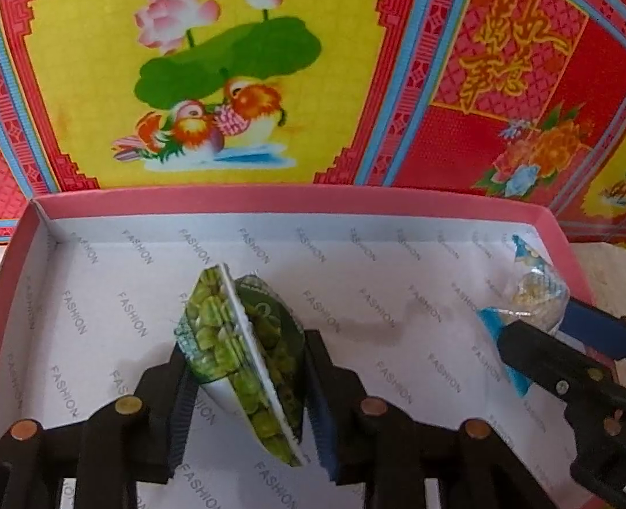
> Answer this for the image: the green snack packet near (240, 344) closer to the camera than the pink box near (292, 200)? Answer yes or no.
Yes
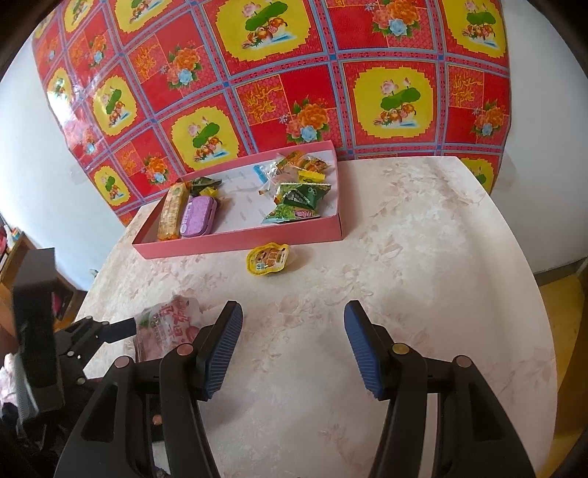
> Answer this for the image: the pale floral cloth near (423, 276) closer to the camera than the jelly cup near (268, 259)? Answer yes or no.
Yes
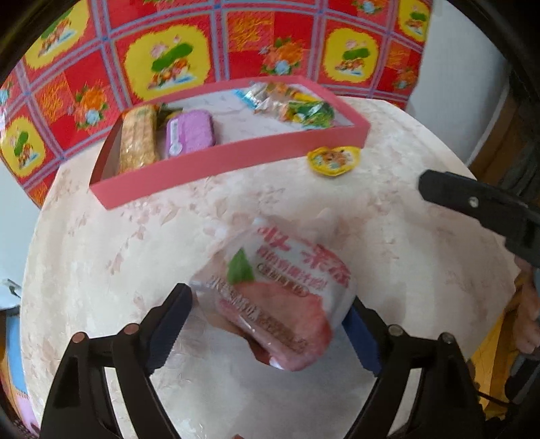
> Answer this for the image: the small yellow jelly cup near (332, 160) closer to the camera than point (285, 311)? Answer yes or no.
No
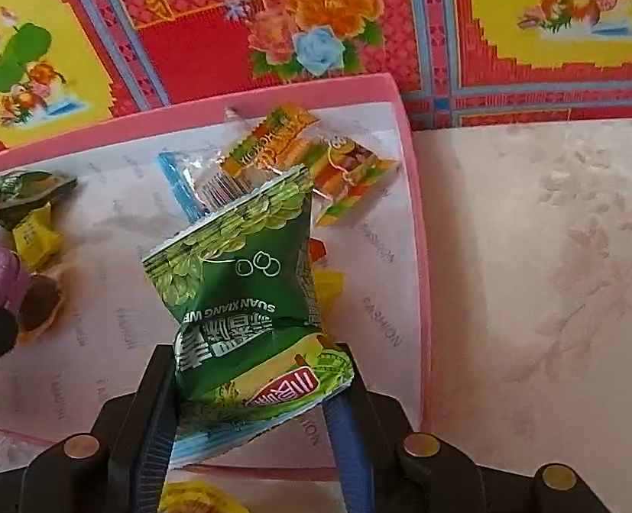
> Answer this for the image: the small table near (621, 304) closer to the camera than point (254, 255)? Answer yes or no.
No
